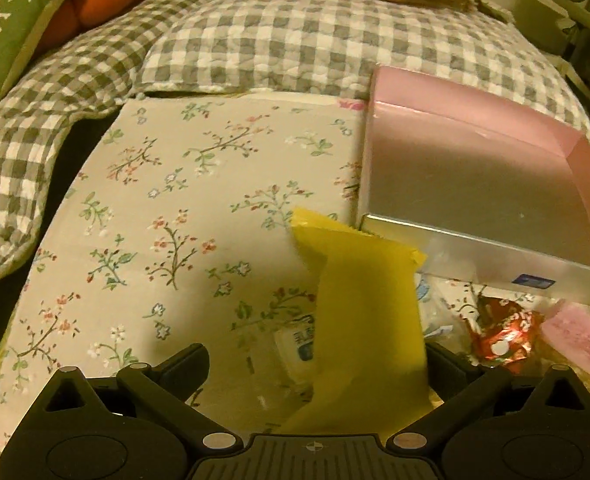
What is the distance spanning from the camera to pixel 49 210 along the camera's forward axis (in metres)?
0.21

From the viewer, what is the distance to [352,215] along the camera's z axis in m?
0.22

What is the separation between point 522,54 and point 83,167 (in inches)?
19.30

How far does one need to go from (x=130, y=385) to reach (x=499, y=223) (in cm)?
25.5

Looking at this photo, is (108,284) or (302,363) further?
(108,284)

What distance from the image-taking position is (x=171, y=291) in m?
0.19

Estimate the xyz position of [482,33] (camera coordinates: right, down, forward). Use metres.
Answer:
(0.221, -0.259, 0.291)

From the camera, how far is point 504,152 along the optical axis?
10.52 inches

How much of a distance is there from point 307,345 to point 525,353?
0.406 feet

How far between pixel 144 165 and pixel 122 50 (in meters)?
0.19

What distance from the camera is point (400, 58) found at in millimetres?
273

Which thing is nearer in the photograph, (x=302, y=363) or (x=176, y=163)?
(x=302, y=363)

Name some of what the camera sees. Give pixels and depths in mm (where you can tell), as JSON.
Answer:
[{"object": "small clear-wrapped sweet", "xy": [299, 345]}, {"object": "yellow packet", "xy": [367, 315], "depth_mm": 122}, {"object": "pink box", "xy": [484, 183], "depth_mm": 241}, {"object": "red foil candy", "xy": [500, 340], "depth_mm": 146}]

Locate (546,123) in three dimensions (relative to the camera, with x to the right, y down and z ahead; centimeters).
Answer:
(26.2, -13.2, 25.4)

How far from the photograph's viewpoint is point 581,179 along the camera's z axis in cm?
24.2

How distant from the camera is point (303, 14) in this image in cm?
27.9

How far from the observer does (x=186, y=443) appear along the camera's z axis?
2.31 inches

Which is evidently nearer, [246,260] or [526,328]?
[526,328]
